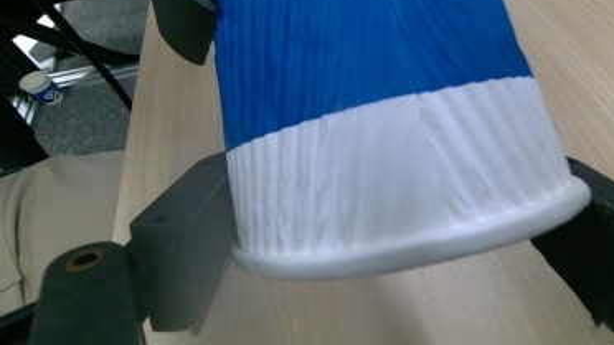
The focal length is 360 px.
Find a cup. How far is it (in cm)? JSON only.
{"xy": [363, 73], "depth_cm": 6.4}
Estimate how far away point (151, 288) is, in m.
0.067
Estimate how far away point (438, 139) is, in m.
0.062
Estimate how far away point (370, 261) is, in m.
0.062
